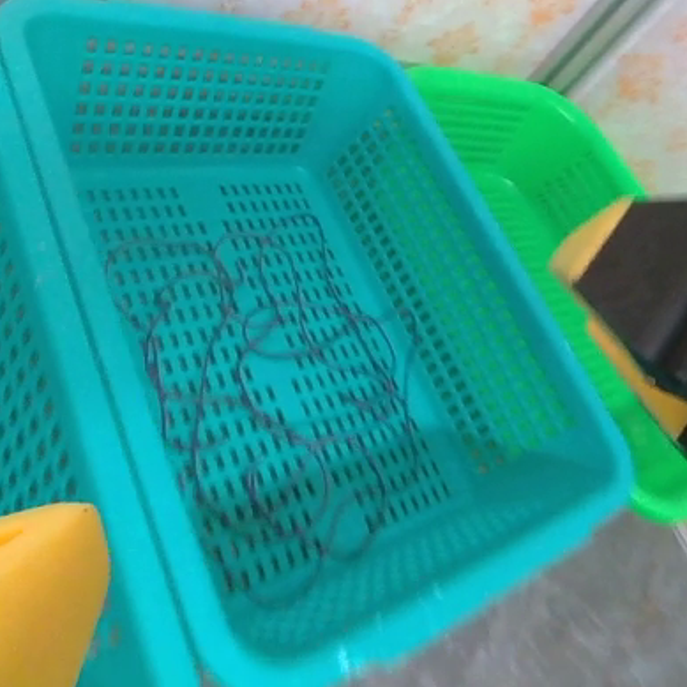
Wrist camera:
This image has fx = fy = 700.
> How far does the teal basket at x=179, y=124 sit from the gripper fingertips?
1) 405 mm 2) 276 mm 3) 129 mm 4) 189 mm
1
